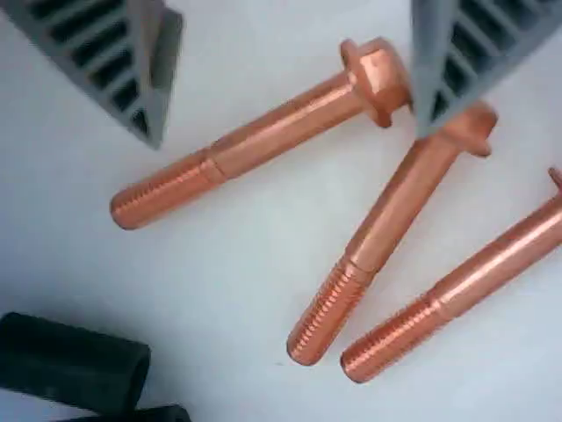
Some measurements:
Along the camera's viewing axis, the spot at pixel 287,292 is 17 cm out.
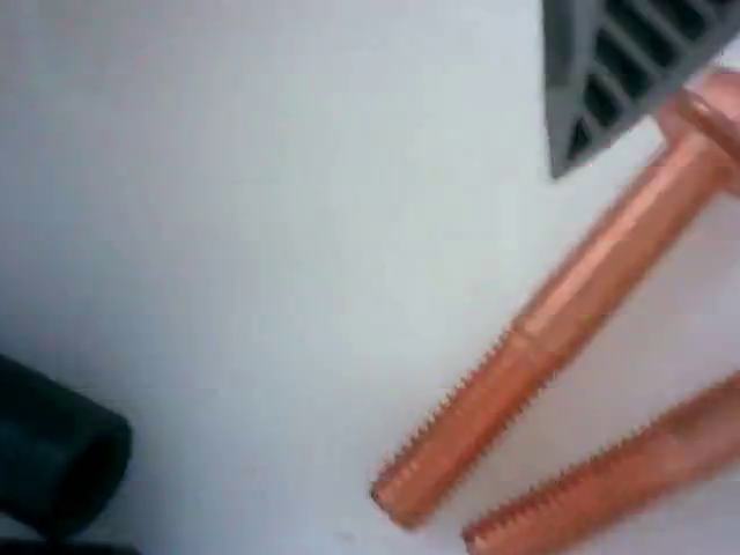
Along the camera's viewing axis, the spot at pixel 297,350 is 18 cm out.
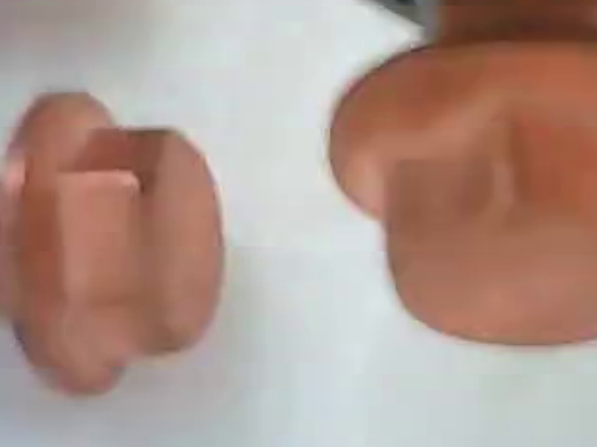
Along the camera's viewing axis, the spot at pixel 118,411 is 16 cm out.
